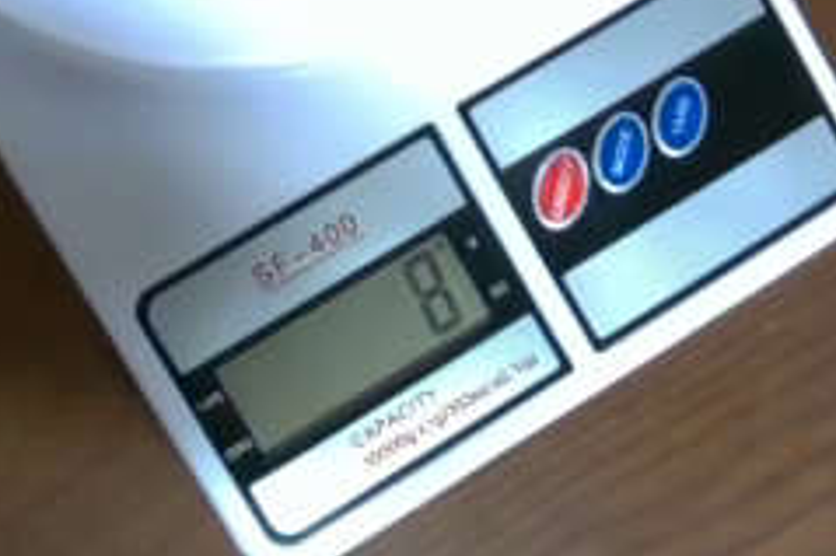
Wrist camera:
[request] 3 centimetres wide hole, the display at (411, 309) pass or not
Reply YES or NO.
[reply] YES
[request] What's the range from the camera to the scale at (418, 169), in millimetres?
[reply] 217 millimetres
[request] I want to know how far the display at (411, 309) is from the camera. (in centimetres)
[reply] 22 centimetres
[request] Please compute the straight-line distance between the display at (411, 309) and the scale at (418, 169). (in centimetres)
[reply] 3 centimetres
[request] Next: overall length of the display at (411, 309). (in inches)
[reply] 2 inches
